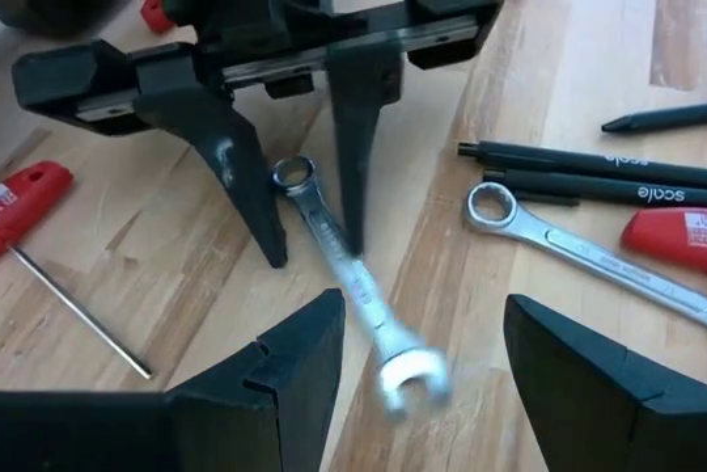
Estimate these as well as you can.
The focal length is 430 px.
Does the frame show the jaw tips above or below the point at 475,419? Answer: In the frame, the jaw tips are above the point at 475,419.
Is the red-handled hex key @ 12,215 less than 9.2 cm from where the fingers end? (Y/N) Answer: N
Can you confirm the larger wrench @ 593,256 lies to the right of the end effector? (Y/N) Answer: Y
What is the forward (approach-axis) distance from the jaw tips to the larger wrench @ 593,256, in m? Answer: Looks like 0.067 m.
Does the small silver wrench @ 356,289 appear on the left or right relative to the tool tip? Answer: From what I can see, left.
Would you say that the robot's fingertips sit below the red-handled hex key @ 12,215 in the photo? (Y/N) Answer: Y.
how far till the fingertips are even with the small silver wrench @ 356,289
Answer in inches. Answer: 2.5 in forward.
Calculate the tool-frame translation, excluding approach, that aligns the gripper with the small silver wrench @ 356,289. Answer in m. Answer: You'd move 0.023 m left and 0.025 m down.
